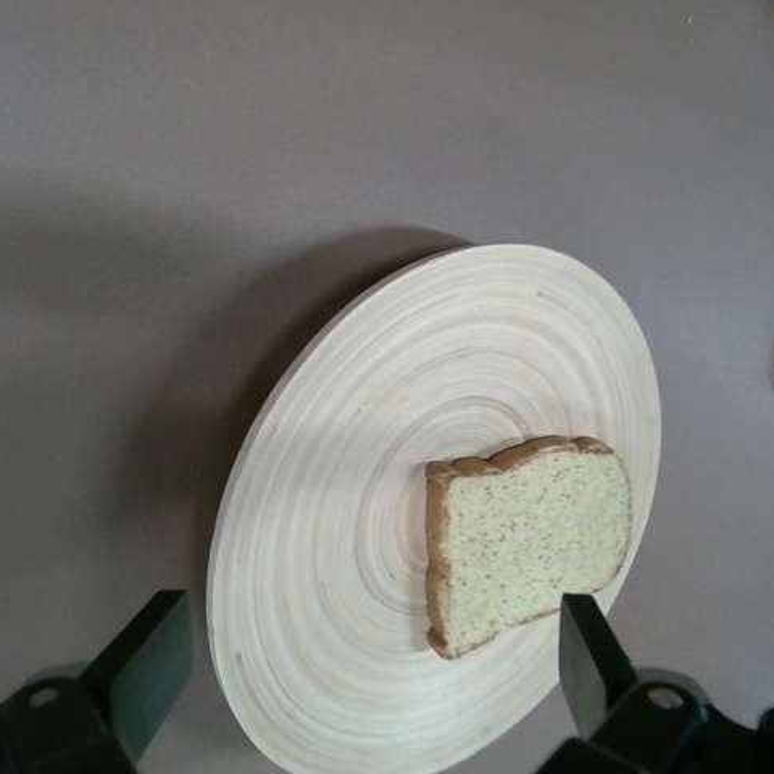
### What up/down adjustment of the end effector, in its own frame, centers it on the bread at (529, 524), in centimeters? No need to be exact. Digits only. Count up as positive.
-3

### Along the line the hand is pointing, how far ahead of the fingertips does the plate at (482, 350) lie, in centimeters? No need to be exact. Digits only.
18

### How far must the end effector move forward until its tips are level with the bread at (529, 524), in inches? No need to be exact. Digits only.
8

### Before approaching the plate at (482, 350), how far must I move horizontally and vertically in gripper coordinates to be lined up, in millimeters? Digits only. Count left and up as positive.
-46, 70

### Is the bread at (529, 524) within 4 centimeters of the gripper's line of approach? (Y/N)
N

